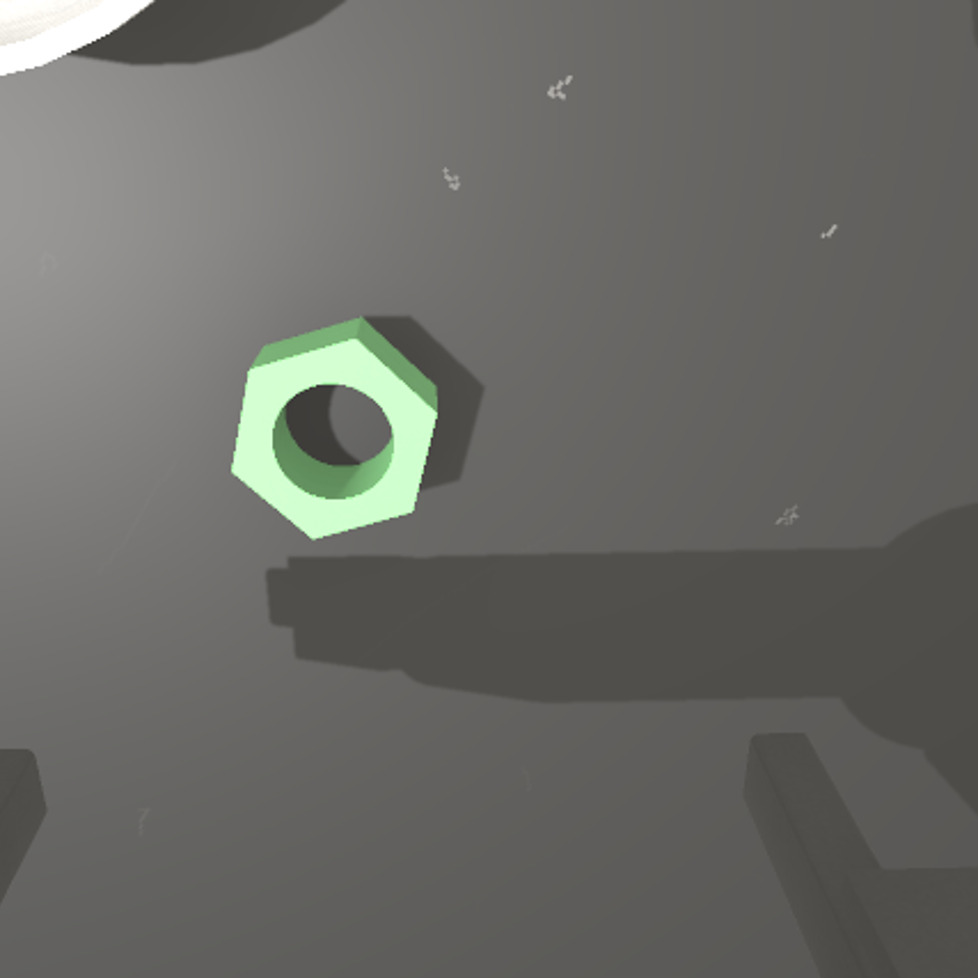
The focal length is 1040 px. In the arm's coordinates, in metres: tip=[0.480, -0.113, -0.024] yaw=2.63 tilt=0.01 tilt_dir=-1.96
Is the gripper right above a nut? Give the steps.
Nut: pixel (310, 479)
Going straight down, the gripper lands at: (405, 575)
Offset right in the picture ≈ -0.016 m
Offset up in the picture ≈ 0.025 m
Picture right, in the arm's axes = (cos(yaw), sin(yaw)) = (cos(2.63), sin(2.63)) = (-0.872, 0.490)
Picture up, in the arm's axes = (-sin(yaw), cos(yaw)) = (-0.490, -0.872)
Move = offset right × picture right + offset up × picture up = -0.016 × (-0.872, 0.490) + 0.025 × (-0.490, -0.872) = (0.002, -0.030) m
Goal = tip + move = (0.480, -0.113) + (0.002, -0.030) = (0.482, -0.143) m
Distance to move = √(0.002² + (-0.030)²) = 0.030 m
Lined up (within 0.02 m)? 0.030 ≥ 0.02, so no
